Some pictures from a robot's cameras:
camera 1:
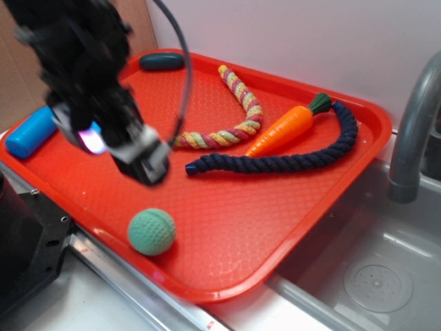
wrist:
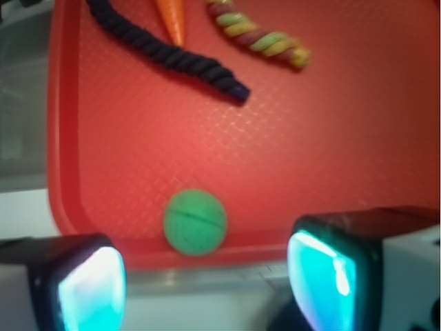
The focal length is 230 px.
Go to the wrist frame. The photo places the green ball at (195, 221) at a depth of 145mm.
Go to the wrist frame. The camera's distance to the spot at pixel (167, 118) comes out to 178mm.
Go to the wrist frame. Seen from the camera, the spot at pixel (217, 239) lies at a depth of 148mm.
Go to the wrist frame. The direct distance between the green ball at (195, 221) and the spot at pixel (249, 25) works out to 151mm.
